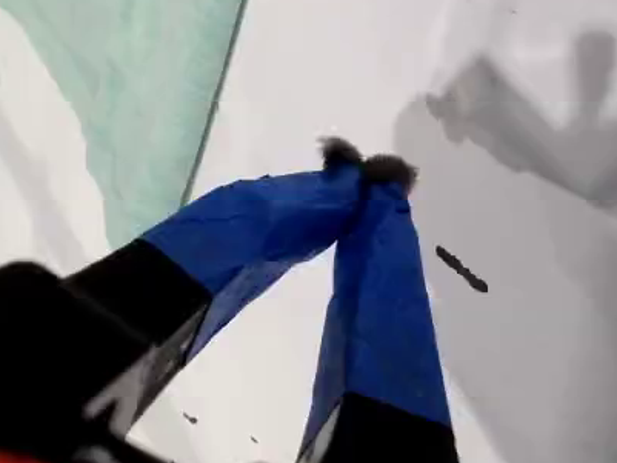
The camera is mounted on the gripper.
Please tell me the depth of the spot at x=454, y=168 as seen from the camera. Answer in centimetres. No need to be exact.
19 centimetres
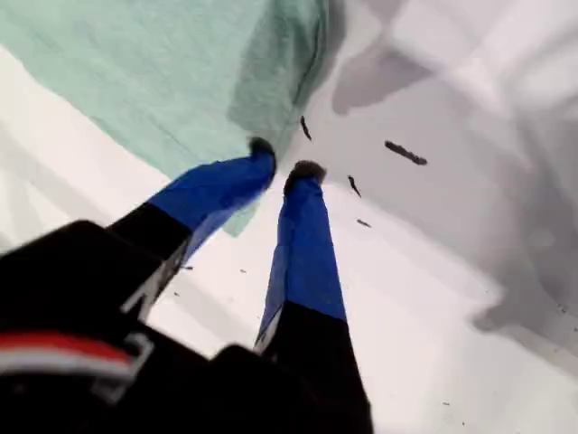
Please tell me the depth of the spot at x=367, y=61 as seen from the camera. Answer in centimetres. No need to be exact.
17 centimetres
